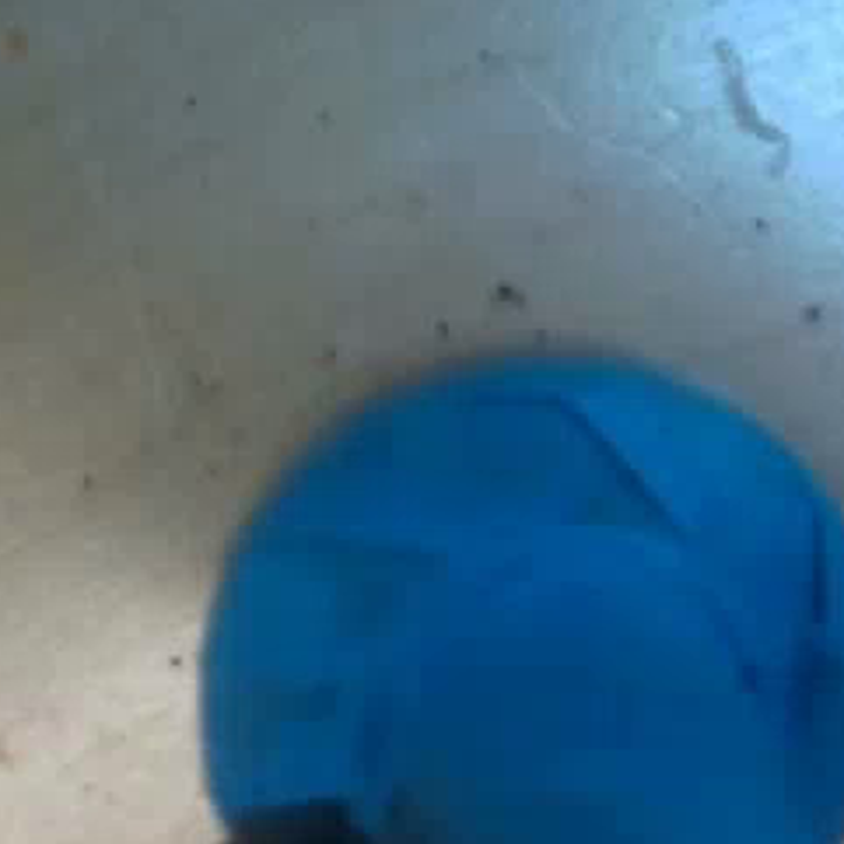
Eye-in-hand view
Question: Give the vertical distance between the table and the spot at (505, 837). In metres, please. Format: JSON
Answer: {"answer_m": 0.053}

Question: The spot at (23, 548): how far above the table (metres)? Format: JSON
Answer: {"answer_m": 0.000}

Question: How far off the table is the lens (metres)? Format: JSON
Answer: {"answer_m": 0.151}

